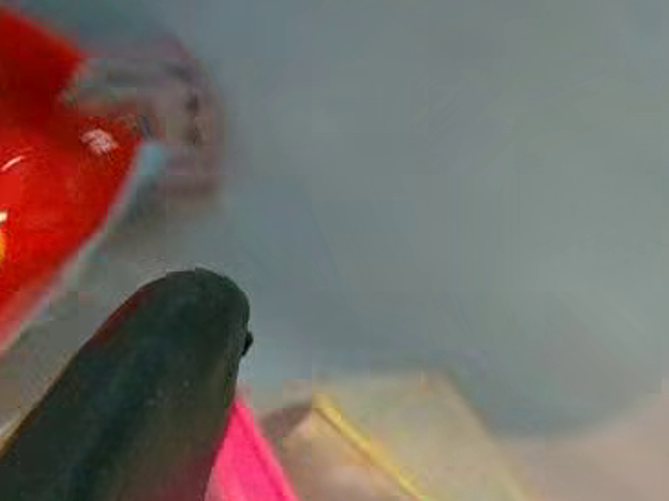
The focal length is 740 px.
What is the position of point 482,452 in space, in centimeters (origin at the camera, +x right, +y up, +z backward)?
(4.8, -6.6, -23.7)

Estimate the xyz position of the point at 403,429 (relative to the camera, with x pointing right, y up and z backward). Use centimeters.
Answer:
(2.2, -5.6, -22.9)

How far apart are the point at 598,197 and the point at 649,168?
0.017 meters

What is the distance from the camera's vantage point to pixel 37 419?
6.8 cm

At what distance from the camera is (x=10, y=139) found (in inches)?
6.02

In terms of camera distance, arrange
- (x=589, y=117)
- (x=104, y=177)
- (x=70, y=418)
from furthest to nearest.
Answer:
(x=589, y=117) → (x=104, y=177) → (x=70, y=418)

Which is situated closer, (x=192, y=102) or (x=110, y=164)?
(x=110, y=164)

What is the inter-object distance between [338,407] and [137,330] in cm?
15.1

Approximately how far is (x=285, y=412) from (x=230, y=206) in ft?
0.216

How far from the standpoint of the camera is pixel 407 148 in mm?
224

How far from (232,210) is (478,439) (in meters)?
0.109

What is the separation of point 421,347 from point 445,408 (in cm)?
2.2

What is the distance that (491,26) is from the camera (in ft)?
0.662

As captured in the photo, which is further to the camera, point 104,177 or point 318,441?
point 318,441

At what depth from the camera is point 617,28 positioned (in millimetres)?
194

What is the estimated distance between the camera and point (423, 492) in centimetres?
21.4

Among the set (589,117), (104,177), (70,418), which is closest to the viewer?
(70,418)

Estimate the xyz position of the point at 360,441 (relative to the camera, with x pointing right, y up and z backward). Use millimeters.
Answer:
(8, -56, -219)

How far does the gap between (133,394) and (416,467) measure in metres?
0.164

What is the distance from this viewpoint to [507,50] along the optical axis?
0.670 feet

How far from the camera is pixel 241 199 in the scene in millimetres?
234

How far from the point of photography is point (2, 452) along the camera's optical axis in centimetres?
6.5

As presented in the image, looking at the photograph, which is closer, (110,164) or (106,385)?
(106,385)
